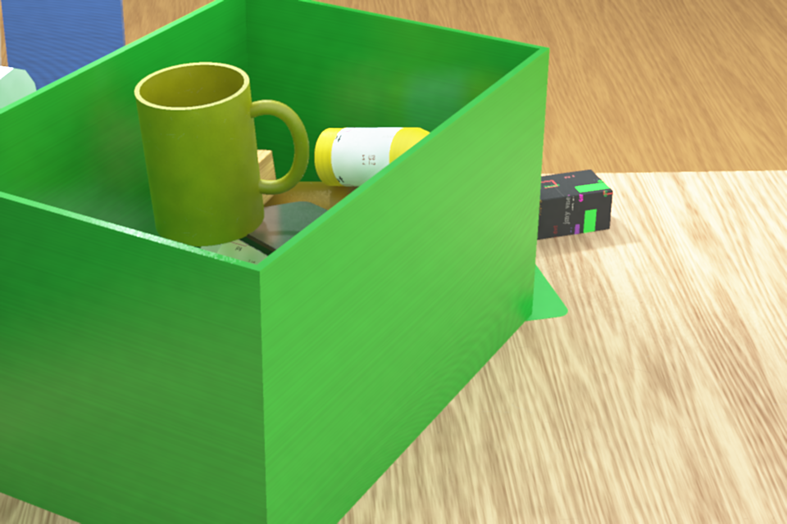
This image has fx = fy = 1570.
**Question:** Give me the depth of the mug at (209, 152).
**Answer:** About 1.05m

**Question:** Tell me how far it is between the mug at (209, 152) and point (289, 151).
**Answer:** About 0.23m

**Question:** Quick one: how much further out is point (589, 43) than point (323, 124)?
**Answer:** About 2.68m

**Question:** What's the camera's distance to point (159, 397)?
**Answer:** About 0.90m

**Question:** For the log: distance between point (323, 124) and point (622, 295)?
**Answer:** About 0.27m

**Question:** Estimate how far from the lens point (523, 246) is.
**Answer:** About 1.17m

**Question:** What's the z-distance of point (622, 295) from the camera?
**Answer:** About 1.25m

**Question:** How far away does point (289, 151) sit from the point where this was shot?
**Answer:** About 1.27m

